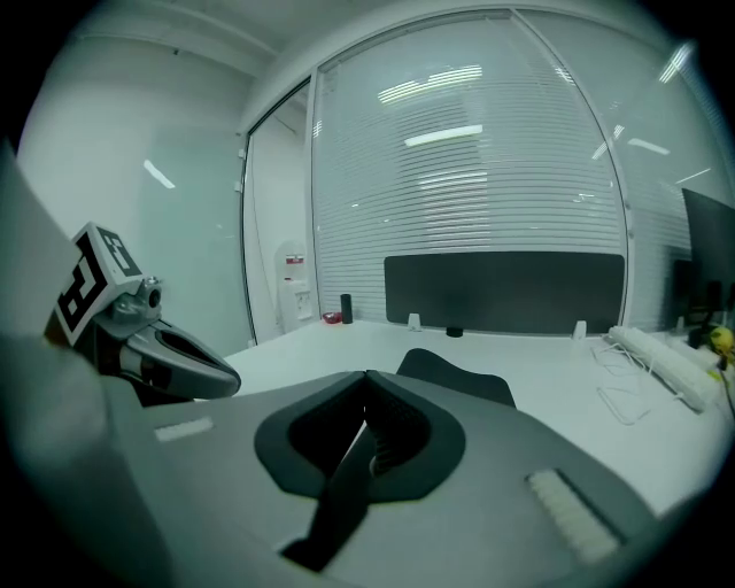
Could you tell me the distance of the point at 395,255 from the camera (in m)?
0.61

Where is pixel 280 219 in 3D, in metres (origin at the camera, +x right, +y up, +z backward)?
(-1.028, 0.779, -1.837)

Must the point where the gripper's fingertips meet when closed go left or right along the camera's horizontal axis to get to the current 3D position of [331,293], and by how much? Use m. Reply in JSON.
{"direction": "left", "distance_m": 0.165}

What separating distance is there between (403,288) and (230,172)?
1.68m

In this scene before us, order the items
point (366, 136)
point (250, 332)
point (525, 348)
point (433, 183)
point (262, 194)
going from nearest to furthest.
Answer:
1. point (525, 348)
2. point (433, 183)
3. point (366, 136)
4. point (250, 332)
5. point (262, 194)

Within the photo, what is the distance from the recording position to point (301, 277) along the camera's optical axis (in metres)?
1.89

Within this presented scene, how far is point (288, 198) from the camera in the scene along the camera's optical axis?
1.90 m

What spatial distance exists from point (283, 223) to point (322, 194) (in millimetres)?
1411

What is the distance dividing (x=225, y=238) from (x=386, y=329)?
56.54 inches

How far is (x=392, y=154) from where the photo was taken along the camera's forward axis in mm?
553

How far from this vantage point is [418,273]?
538mm

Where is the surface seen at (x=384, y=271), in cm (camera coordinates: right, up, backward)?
(5.4, 5.2, -59.9)

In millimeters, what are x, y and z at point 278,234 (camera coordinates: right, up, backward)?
(-1038, 594, -1829)

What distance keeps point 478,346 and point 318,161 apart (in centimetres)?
99.8

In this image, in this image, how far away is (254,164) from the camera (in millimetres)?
1459

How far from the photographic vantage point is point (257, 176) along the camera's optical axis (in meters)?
1.52

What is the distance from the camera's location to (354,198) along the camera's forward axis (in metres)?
0.66

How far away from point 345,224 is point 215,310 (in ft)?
4.20

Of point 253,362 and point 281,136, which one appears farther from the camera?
point 281,136

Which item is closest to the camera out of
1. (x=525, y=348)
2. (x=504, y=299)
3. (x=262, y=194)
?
(x=525, y=348)

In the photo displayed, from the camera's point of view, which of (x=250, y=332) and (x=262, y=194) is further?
(x=262, y=194)

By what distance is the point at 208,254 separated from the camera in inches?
41.28

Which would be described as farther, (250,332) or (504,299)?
(250,332)

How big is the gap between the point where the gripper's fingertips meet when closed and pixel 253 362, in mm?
430

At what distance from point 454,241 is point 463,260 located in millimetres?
75

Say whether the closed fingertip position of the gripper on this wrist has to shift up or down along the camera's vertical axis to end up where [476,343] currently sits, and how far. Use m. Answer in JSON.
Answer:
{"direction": "down", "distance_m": 0.106}

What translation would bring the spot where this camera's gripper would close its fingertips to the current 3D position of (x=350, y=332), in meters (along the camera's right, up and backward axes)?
(-0.055, -0.107, -0.484)
